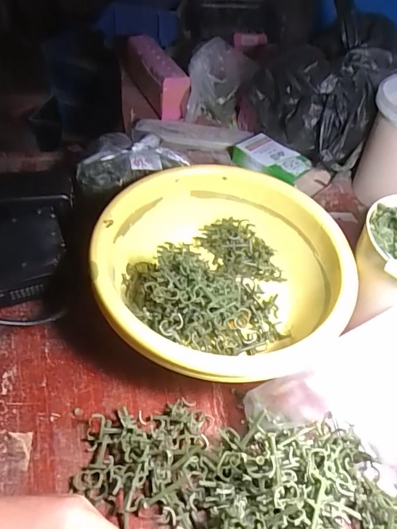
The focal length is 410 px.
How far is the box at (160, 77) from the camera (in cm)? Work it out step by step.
Edge pixels: (127, 39), (183, 115)
Real span ~ 16.5 cm
Apparent span = sqrt((183 - 127)**2 + (115 - 39)**2) = 94 px
Distance from the camera = focal length * real span / apparent span = 410 * 16.5 / 94 = 72.0 cm
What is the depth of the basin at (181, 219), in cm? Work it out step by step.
Edge pixels: (89, 273), (356, 273)
Real span ~ 25.4 cm
Apparent span = 356 - 89 = 267 px
Distance from the camera = focal length * real span / apparent span = 410 * 25.4 / 267 = 39.0 cm
